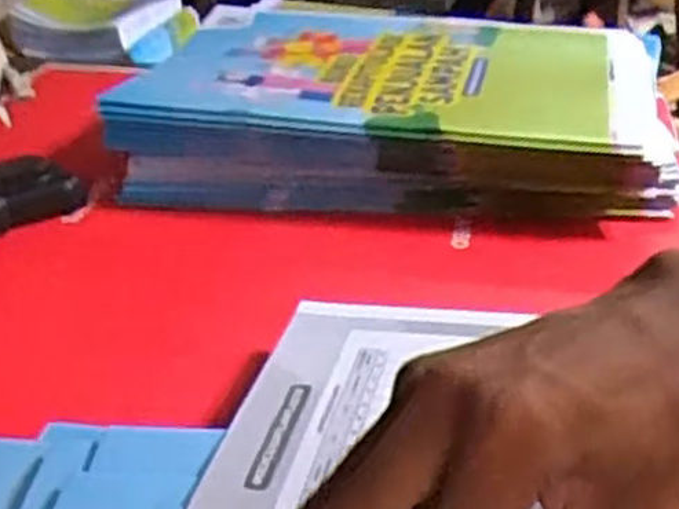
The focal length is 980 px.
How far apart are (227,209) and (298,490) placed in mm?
272

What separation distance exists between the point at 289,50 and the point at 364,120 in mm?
161

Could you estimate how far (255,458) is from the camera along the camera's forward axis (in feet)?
1.132

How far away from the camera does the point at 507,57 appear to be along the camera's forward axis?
0.675 meters

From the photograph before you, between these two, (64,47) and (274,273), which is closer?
(274,273)

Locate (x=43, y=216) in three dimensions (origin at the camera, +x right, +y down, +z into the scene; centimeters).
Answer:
(-16.7, -2.2, 56.8)

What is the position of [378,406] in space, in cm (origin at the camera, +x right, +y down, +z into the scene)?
(1.5, 5.8, 37.0)

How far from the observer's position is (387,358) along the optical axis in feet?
1.310

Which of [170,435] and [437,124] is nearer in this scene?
[170,435]

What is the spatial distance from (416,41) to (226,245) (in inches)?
9.23

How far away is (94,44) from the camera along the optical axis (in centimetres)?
206.8

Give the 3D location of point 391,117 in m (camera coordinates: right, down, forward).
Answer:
(0.031, -0.081, 0.574)

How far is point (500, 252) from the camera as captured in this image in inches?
21.01

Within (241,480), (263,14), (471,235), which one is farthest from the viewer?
(263,14)

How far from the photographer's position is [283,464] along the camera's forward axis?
1.121 ft

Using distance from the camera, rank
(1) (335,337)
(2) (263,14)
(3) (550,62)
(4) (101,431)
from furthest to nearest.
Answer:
(2) (263,14)
(3) (550,62)
(1) (335,337)
(4) (101,431)

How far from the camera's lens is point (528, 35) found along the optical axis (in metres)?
0.727

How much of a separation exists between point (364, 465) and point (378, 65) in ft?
1.495

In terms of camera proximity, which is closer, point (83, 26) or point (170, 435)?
point (170, 435)

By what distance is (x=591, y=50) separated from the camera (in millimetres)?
697

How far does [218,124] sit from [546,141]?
192 mm

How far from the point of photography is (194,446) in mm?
355

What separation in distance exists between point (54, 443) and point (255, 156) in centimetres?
24.2
